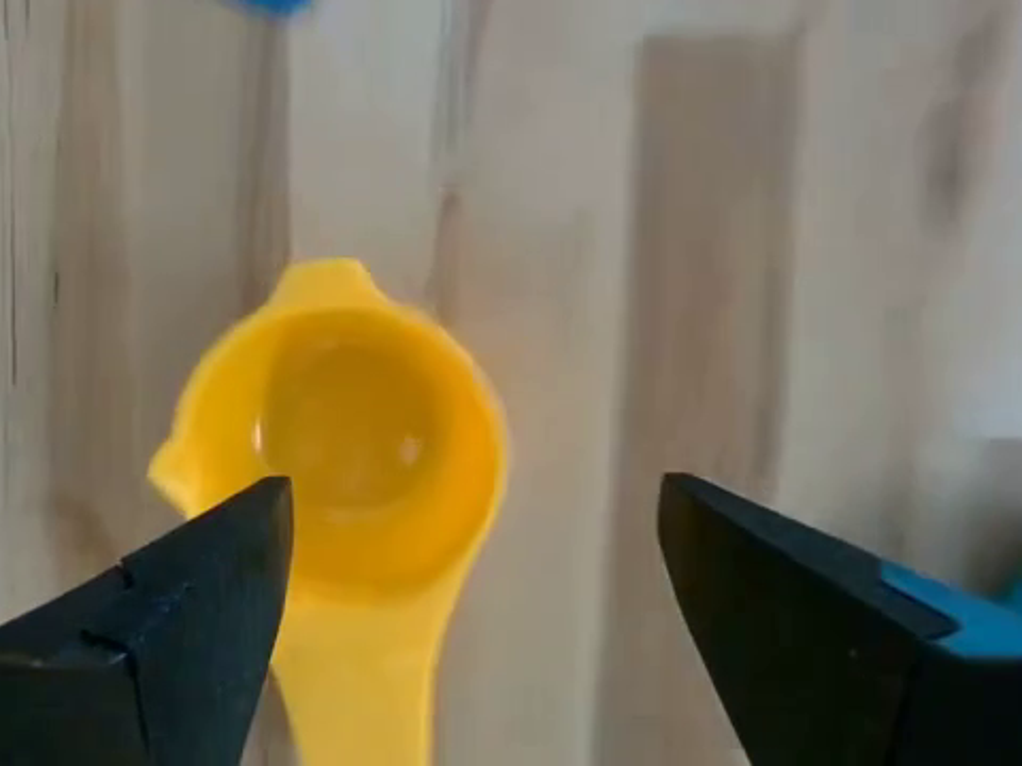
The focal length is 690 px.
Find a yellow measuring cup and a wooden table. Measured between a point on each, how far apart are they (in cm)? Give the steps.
Yellow measuring cup: at (341, 458), depth ≈ 18.8 cm
Wooden table: at (575, 256), depth ≈ 18.1 cm
Offset across the image ≈ 8.2 cm
Depth offset = 18.8 - 18.1 = 0.7 cm
Total distance = sqrt(offset across the image^2 + depth offset^2) = sqrt(8.2^2 + 0.7^2) = 8.2 cm
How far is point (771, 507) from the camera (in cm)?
19.1
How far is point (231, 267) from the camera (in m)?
0.184
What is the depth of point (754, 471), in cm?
18.9
